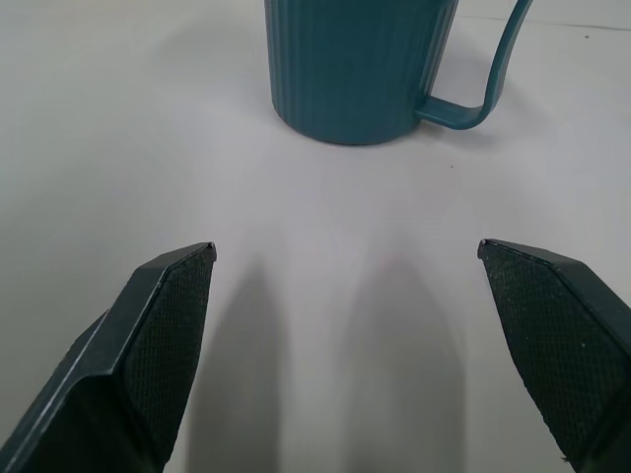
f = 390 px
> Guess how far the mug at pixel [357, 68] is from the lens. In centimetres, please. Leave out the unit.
14.1
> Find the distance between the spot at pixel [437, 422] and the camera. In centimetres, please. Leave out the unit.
9.9
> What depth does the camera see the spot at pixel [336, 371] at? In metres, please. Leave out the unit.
0.107
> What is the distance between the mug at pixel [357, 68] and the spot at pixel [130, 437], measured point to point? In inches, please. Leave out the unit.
5.1
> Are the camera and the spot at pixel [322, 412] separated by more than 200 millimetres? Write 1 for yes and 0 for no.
0
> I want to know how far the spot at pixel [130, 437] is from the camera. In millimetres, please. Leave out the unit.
62
